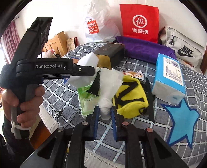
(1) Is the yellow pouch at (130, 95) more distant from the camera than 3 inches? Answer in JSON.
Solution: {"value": true}
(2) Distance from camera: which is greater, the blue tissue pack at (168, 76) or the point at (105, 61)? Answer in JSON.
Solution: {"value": "point at (105, 61)"}
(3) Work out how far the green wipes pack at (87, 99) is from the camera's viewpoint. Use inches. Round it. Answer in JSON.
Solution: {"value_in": 7}
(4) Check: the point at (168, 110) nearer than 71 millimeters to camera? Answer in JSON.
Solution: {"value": false}
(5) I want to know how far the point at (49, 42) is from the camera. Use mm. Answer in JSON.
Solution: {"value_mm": 843}
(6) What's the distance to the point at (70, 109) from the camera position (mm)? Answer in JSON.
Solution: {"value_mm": 187}
